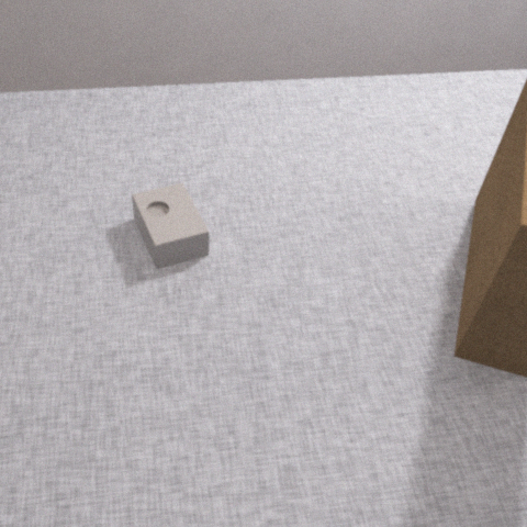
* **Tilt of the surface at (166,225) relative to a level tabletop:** 0°
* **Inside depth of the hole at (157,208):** 0.5 centimeters
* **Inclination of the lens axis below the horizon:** 47°
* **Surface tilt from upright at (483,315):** 0°
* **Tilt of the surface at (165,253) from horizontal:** 90°
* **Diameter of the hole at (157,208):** 1.8 centimeters
